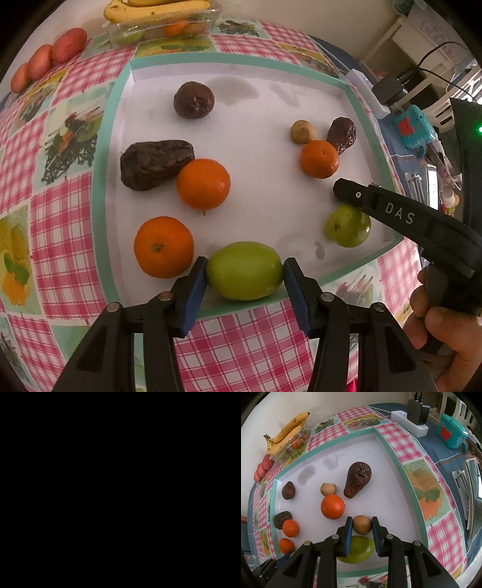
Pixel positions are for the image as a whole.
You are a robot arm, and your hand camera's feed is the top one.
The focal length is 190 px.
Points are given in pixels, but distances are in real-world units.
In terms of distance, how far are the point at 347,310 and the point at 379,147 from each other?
0.709 ft

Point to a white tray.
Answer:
[271,99]

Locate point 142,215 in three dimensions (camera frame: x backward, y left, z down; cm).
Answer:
(-12.2, 7.5, 0.2)

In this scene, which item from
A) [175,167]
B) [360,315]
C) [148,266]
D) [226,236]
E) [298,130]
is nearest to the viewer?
[360,315]

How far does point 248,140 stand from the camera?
15.7cm

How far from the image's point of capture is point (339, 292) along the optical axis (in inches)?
6.03

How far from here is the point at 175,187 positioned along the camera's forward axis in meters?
0.131

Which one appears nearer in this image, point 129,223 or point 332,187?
point 129,223

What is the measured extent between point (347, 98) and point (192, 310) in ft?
1.004

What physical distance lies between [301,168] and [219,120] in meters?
0.088

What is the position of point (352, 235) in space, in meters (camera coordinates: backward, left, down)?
(-0.133, -0.089, 0.020)

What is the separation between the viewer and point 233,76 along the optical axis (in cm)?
17.1

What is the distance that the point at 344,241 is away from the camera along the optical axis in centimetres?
13.7

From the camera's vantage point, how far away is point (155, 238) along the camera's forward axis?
9.5 centimetres

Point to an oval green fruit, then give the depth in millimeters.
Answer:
(244, 272), 100 millimeters

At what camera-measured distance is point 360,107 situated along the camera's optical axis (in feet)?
0.626

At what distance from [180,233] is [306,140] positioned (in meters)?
0.136

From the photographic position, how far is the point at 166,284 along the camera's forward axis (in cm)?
11.7

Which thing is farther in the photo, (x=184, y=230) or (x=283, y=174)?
(x=283, y=174)
